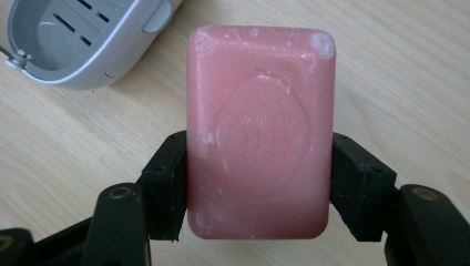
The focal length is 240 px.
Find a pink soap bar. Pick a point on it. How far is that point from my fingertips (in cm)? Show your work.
Where the fingertips would meet: pixel (253, 146), depth ~ 11.2 cm
Pink soap bar: pixel (262, 68), depth ~ 7.7 cm
Forward = object depth - fingertip depth = 7.7 - 11.2 = -3.5 cm
Right of the fingertips ~ 0.0 cm
Down from the fingertips ~ -2.7 cm
Straight-line distance = sqrt(forward**2 + right**2 + down**2) = sqrt((-3.5)**2 + 0.0**2 + (-2.7)**2) = 4.4 cm
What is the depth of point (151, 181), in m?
0.069
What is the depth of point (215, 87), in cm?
7.8
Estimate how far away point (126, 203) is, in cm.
6.2
